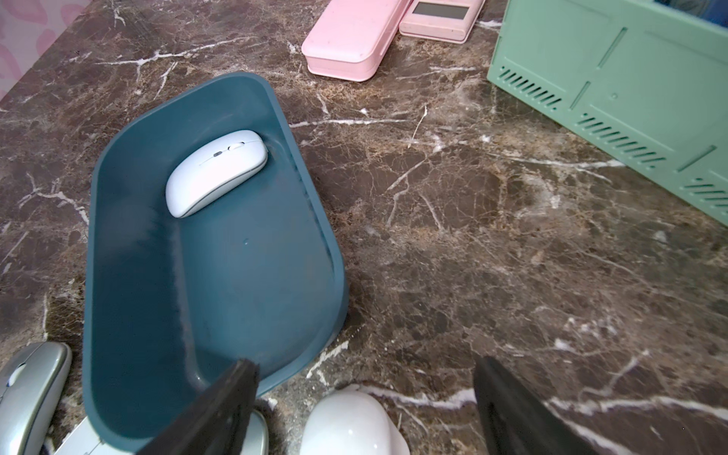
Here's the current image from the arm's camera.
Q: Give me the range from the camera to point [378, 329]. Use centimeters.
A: 19.3 centimeters
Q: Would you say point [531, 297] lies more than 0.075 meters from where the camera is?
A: Yep
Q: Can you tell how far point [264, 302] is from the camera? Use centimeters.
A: 21.3 centimeters
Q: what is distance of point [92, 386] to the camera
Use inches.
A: 5.8 inches
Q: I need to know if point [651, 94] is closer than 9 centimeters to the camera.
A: Nope
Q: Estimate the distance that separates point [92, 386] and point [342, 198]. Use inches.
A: 7.9 inches
